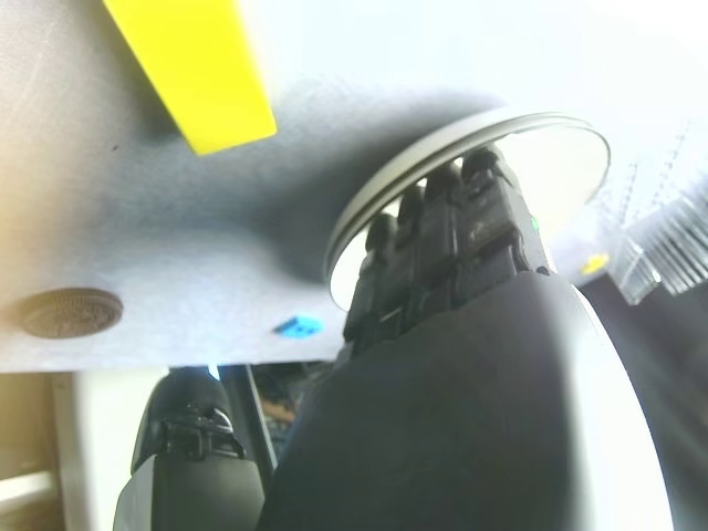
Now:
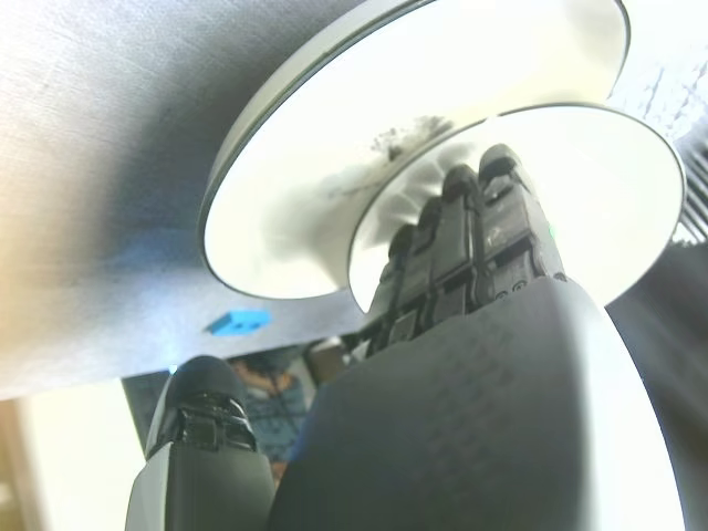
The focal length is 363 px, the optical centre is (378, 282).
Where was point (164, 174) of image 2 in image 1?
[307, 203]
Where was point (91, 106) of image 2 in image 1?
[292, 161]
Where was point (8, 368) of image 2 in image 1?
[143, 338]
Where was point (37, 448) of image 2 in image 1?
[87, 440]
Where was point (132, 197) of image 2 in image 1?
[284, 216]
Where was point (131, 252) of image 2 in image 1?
[264, 255]
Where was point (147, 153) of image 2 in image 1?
[305, 189]
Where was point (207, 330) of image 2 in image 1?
[275, 330]
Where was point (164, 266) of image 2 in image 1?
[276, 268]
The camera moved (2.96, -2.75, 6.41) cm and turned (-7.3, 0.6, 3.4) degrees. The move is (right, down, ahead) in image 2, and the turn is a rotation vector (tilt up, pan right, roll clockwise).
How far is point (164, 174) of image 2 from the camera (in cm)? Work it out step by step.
In image 1: (307, 203)
Lens distortion: small
With the camera's turn undone = (307, 203) rotated by (7.3, -0.6, -3.4) degrees = (294, 157)
Disparity in x = 294 − 164 = 130 px
Pixels from centre = 294 − 378 = -84 px
Depth = (focal length × move right − pixels from centre × move ahead) ÷ disparity = (363 × 2.96 − (-84) × 6.41) ÷ 130 = (1074.48 − (-538.44)) ÷ 130 = 1612.92 ÷ 130 = 12.4 cm
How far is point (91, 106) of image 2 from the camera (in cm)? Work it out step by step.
In image 1: (292, 161)
Lens distortion: small
With the camera's turn undone = (292, 161) rotated by (7.3, -0.6, -3.4) degrees = (275, 113)
Disparity in x = 275 − 91 = 184 px
Pixels from centre = 275 − 378 = -103 px
Depth = (focal length × move right − pixels from centre × move ahead) ÷ disparity = (363 × 2.96 − (-103) × 6.41) ÷ 184 = (1074.48 − (-660.23)) ÷ 184 = 1734.71 ÷ 184 = 9.4 cm
